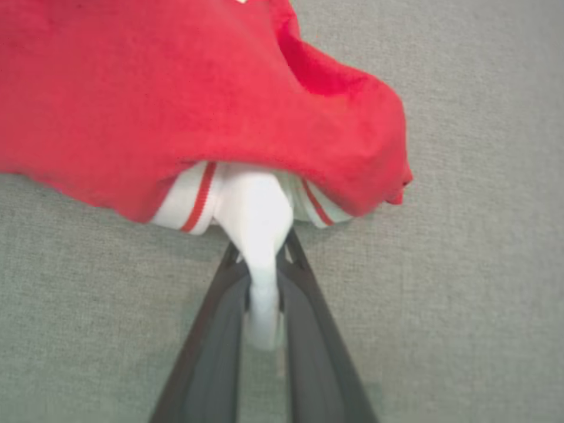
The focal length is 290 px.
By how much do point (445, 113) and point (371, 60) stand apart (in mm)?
67

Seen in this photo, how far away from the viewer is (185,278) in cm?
15.9

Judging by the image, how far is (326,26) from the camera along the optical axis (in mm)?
219

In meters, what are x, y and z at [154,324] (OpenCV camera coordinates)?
(-0.069, 0.062, 0.153)

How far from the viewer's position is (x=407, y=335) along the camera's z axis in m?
0.17

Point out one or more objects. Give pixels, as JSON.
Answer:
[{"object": "red cloth", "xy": [128, 100]}]

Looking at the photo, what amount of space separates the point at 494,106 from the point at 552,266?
0.393 feet

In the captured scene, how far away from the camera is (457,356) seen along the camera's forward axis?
0.543 feet

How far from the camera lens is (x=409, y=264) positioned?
0.18 meters

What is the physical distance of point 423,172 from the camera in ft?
0.63

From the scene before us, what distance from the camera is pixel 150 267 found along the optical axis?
15.8 centimetres

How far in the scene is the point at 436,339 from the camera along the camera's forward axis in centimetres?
16.7

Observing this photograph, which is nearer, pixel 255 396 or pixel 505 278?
pixel 255 396

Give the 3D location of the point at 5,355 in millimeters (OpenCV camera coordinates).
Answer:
(-149, 78, 142)

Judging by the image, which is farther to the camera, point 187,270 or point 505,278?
point 505,278

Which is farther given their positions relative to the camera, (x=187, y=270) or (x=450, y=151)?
(x=450, y=151)

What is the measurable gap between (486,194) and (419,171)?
0.05m

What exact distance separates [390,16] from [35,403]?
35.4cm
